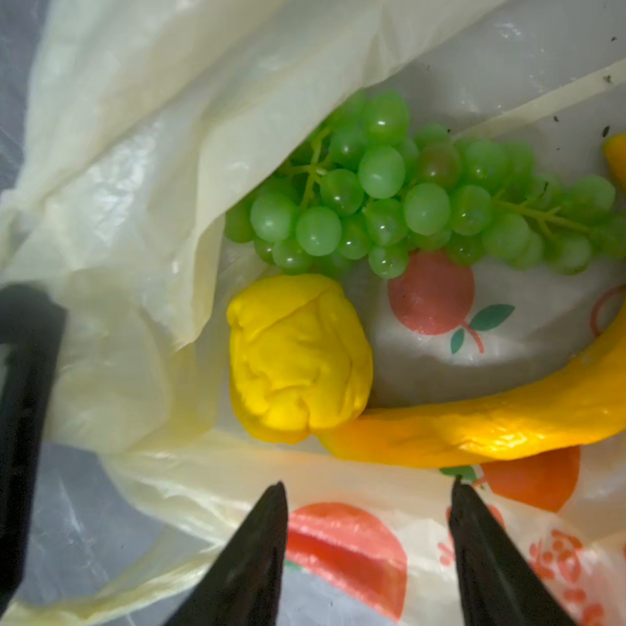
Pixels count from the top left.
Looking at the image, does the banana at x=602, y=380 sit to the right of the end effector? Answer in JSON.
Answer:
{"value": true}
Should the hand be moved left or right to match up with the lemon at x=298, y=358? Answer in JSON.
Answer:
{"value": "left"}
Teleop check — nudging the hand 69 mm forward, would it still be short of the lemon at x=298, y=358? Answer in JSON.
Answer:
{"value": false}
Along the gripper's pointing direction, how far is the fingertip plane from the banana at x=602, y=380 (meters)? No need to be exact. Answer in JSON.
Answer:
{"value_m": 0.04}
